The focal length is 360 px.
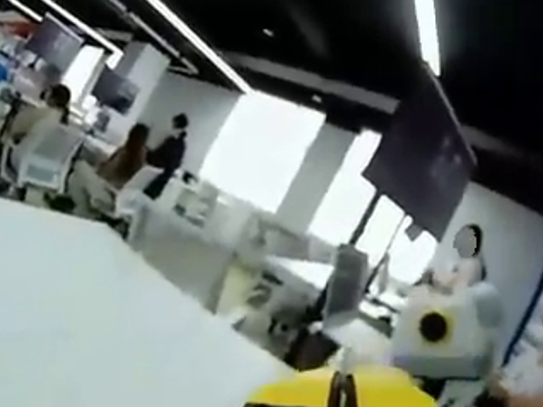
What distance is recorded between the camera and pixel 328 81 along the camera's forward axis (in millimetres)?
4392

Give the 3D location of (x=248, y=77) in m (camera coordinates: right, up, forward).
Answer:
(-0.419, 1.977, 5.530)

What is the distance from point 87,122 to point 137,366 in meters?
3.372

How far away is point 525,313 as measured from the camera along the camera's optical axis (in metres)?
3.413

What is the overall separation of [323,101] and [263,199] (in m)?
1.675

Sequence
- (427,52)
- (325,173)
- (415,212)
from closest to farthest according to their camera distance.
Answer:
(415,212)
(427,52)
(325,173)

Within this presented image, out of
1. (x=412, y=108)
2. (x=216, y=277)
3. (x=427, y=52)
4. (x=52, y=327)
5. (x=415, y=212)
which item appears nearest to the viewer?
(x=52, y=327)

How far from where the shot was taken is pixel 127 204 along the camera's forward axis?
2.990 m

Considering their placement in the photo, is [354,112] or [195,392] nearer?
[195,392]

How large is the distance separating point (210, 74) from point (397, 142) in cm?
577.6

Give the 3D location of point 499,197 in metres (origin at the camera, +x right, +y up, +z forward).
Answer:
(2.891, 0.075, 3.971)

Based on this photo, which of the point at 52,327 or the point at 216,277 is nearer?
the point at 52,327

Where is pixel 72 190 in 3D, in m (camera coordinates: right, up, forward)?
(-1.906, 0.115, 3.058)

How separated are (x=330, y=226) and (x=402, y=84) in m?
2.182

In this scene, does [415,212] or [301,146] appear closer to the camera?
[415,212]

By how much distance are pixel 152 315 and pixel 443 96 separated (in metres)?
0.962

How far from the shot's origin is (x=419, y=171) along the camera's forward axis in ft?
3.137

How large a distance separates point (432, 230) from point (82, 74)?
670.0 centimetres

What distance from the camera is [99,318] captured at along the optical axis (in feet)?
2.146

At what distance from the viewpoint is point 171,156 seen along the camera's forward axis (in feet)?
11.566

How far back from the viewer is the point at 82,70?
580.4 cm

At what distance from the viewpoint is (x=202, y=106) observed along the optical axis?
6.153m

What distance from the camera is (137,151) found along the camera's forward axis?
3.139m
